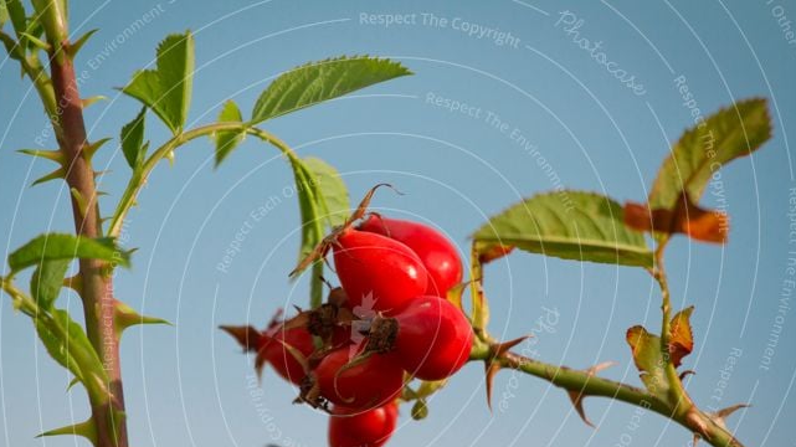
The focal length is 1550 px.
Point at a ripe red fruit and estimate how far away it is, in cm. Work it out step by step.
Position in the image: (424, 248)
Opposite edges: (373, 214), (461, 279)
Apparent size = sqrt((461 - 373)^2 + (279 - 214)^2) = 109 px
Physical size ≈ 2.0 cm
Distance = focal length * physical size / apparent size = 1550 * 2.0 / 109 = 28.4 cm
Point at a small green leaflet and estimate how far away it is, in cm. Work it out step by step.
Position in the image: (568, 230)
Opposite edges: (483, 225), (643, 239)
Apparent size = sqrt((643 - 483)^2 + (239 - 225)^2) = 161 px
Physical size ≈ 3.0 cm
Distance = focal length * physical size / apparent size = 1550 * 3.0 / 161 = 28.9 cm
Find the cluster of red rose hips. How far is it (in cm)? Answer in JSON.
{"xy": [370, 333], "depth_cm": 27.3}
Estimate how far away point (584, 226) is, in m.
0.291
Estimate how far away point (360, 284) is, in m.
0.278
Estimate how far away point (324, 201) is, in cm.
31.3
